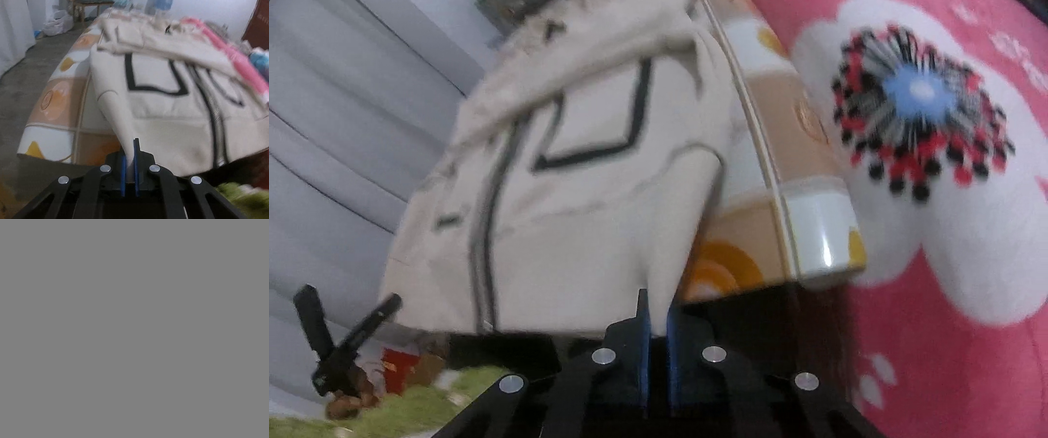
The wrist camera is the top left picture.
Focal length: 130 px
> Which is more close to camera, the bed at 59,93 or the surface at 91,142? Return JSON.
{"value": "surface at 91,142"}
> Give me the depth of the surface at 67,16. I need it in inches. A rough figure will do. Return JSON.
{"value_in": 50}
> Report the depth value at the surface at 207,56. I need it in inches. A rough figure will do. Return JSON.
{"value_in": 14}
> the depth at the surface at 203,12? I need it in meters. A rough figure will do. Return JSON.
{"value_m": 1.67}
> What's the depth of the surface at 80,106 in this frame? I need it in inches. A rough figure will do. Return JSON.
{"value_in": 7}
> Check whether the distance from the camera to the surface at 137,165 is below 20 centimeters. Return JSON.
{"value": true}
